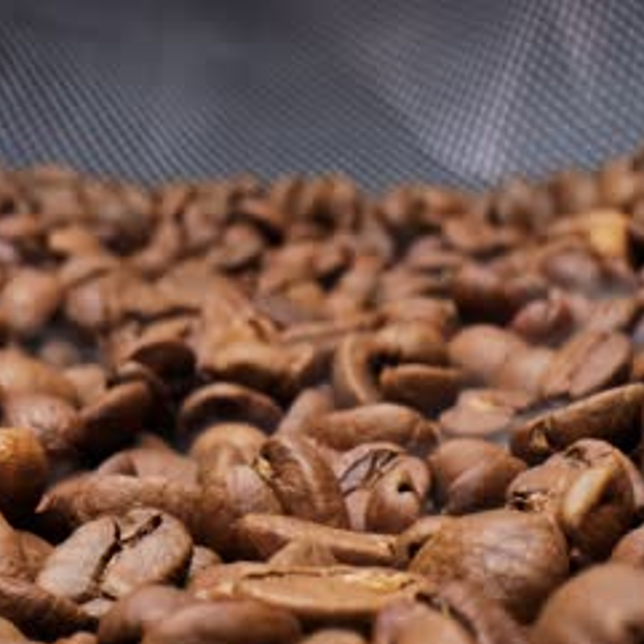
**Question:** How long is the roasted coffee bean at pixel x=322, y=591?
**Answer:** 1.2 centimeters

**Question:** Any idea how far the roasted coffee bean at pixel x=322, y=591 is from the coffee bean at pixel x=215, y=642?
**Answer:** 0.7 centimeters

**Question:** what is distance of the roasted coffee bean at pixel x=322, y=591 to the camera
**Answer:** 9.1 centimeters

